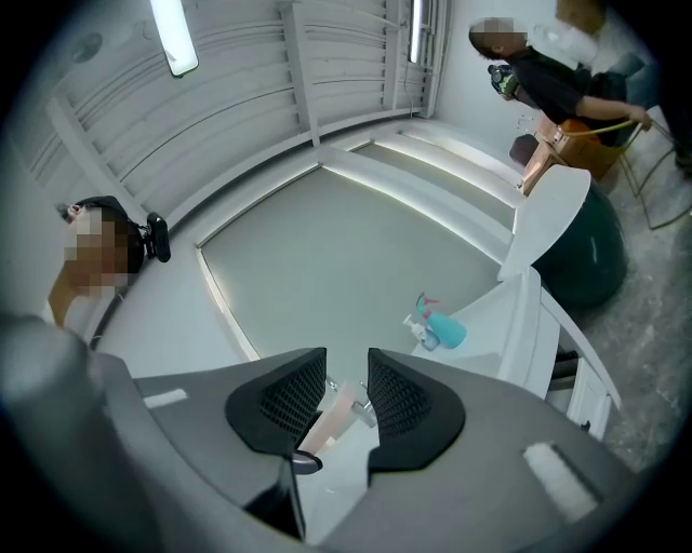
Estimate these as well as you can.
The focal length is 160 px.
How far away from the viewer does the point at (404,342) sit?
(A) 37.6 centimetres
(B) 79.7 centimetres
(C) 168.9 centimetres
(B) 79.7 centimetres
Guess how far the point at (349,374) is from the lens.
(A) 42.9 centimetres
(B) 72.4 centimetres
(B) 72.4 centimetres
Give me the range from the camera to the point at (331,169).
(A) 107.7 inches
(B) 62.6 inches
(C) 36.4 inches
(B) 62.6 inches
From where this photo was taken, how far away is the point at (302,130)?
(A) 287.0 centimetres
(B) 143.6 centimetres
(B) 143.6 centimetres
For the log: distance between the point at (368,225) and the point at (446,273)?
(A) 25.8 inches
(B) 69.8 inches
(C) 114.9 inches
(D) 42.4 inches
(A) 25.8 inches
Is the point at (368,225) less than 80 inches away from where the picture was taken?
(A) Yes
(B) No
(A) Yes
